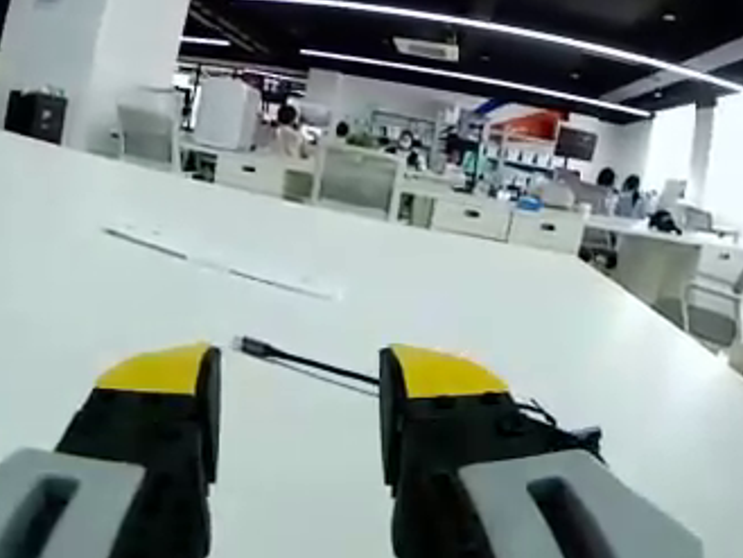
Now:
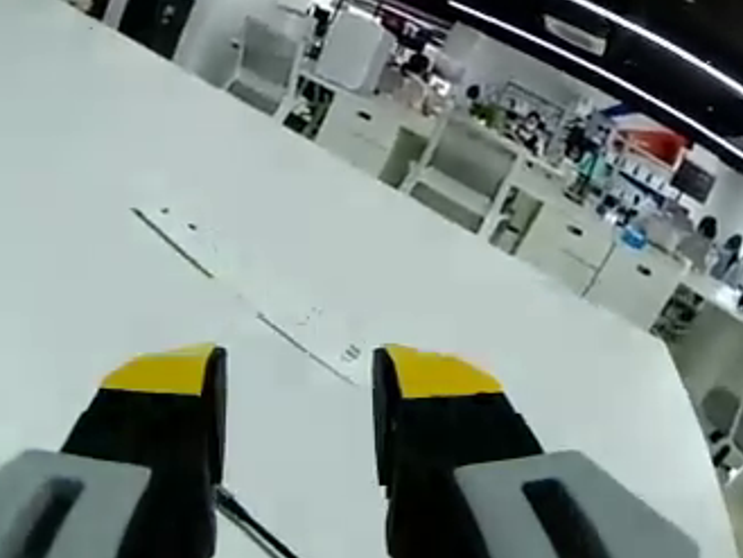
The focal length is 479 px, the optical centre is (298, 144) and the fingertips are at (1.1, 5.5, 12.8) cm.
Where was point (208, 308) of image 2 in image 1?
[189, 288]
